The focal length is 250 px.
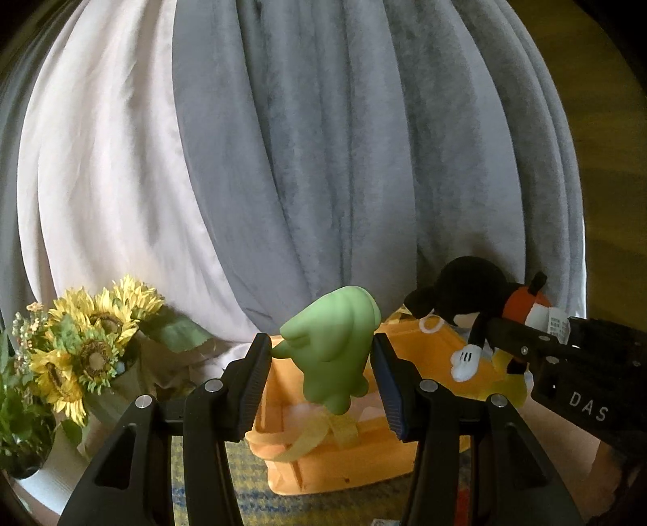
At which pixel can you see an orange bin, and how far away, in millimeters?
(344, 465), 223 millimeters

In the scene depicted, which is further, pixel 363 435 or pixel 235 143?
pixel 235 143

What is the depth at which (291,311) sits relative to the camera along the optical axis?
38.7 cm

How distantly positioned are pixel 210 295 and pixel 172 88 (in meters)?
0.388

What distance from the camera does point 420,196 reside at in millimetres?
383

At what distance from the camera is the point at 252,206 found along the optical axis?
0.309 meters

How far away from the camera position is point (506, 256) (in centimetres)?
31.2

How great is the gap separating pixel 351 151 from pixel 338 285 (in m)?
0.204

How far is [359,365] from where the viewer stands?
0.113 m

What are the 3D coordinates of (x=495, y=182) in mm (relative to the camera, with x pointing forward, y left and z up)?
(278, -255, 135)

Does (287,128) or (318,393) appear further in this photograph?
(287,128)

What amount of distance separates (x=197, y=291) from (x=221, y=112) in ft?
0.935

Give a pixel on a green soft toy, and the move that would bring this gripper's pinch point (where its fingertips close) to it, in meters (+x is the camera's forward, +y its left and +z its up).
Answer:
[332,348], offset (-0.023, -0.005, 0.002)

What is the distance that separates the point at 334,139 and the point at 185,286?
329 millimetres

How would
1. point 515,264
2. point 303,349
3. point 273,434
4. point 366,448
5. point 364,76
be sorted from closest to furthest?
1. point 303,349
2. point 273,434
3. point 366,448
4. point 364,76
5. point 515,264

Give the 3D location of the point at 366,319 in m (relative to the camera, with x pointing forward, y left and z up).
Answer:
(0.111, -0.021, -0.020)

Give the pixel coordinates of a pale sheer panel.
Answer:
(101, 182)

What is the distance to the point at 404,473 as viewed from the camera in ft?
0.755

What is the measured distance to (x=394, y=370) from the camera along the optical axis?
85 millimetres

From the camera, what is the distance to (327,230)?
357mm
